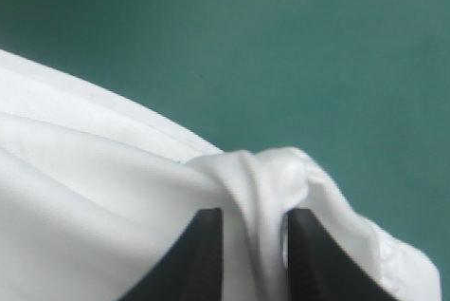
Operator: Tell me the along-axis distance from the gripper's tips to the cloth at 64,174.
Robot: 4cm
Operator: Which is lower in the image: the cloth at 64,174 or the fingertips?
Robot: the fingertips
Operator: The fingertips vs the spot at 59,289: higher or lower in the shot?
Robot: higher
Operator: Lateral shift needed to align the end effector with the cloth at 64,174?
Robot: 6cm left
